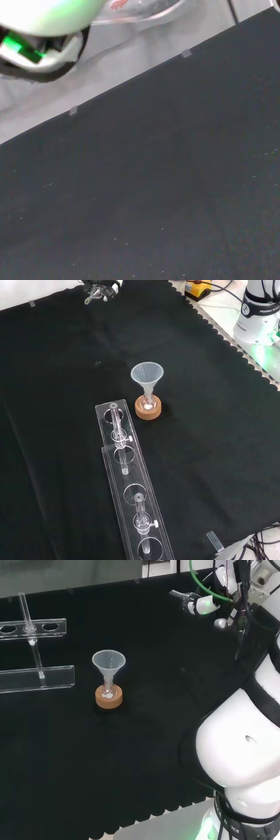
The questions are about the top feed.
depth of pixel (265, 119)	48.3 centimetres
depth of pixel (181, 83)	70.8 centimetres
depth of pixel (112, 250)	41.6 centimetres
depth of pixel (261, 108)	50.8 centimetres
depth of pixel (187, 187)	44.6 centimetres
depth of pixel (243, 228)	35.6 centimetres
